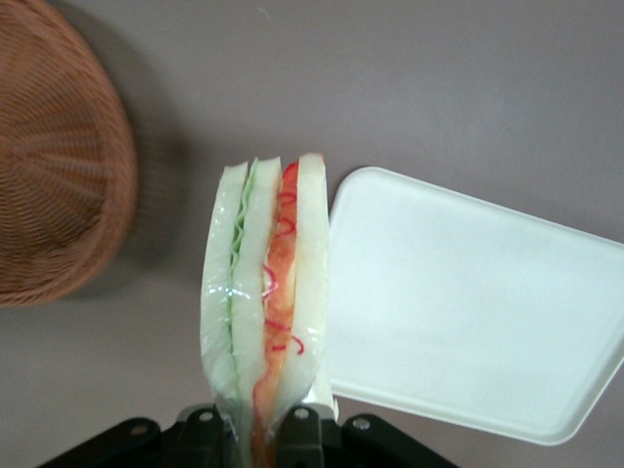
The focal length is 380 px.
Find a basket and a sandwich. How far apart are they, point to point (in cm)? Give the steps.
Basket: at (49, 185), depth ≈ 36.2 cm
Sandwich: at (264, 292), depth ≈ 12.1 cm
Offset in the image plane ≈ 25.0 cm
Depth offset = 36.2 − 12.1 = 24.1 cm
Straight-line distance = √(offset in the image plane² + depth offset²) = √(25.0² + 24.1²) = 34.7 cm
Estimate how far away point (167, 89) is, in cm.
35.1
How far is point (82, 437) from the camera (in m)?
0.473
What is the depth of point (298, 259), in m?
0.126
